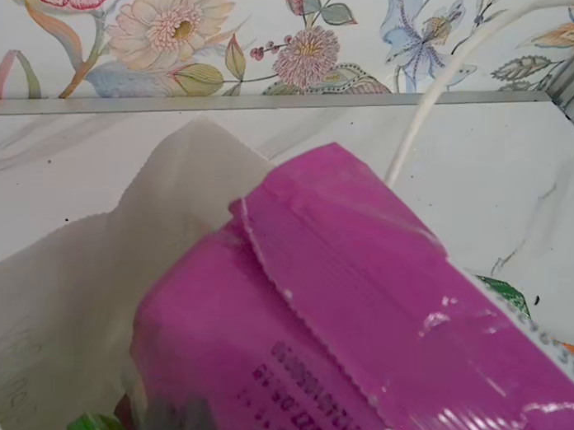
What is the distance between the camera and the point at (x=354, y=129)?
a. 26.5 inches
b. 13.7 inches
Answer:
a. 26.5 inches
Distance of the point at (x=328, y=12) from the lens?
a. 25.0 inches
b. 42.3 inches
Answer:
a. 25.0 inches
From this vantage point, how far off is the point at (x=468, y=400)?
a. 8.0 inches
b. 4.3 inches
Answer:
b. 4.3 inches
